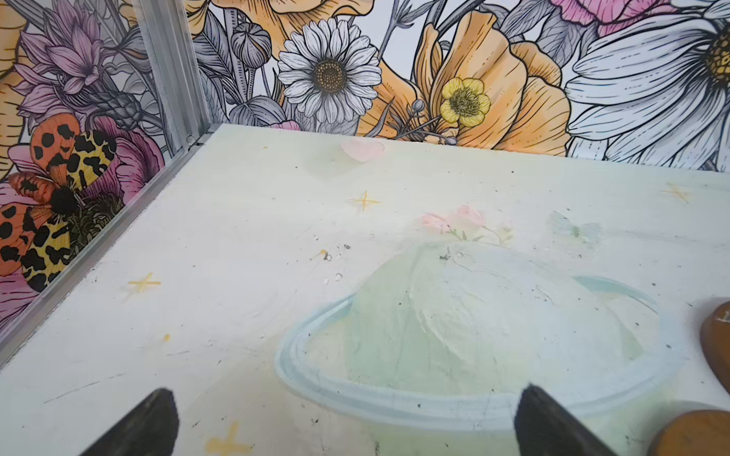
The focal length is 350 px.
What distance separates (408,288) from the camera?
0.27 meters

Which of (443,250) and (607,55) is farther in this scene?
(607,55)

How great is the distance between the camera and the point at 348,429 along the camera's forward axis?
0.635 feet

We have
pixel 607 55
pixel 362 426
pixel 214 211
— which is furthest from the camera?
pixel 607 55

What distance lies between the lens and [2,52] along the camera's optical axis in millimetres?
230

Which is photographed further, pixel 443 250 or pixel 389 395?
pixel 443 250

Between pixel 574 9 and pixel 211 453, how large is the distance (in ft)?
1.51

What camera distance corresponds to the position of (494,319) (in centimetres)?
25.1

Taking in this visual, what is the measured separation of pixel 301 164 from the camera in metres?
0.38

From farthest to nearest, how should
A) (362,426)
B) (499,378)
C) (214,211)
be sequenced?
(214,211) → (499,378) → (362,426)

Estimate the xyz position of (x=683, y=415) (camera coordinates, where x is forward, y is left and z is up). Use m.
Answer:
(0.201, -0.172, -0.094)

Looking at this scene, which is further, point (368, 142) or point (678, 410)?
point (368, 142)

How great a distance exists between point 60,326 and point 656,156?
609 mm

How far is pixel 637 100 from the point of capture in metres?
0.40

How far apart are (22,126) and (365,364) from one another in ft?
0.99

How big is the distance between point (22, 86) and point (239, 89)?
22.7 cm

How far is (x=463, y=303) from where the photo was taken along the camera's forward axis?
0.26 metres

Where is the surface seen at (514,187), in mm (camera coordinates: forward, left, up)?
(369, -155, 40)

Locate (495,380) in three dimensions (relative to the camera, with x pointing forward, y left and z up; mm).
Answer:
(218, -78, -86)

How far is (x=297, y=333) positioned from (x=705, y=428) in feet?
0.75

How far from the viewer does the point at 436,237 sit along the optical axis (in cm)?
31.0

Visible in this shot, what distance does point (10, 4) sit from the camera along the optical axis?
23.3 cm

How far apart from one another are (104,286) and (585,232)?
0.40 metres
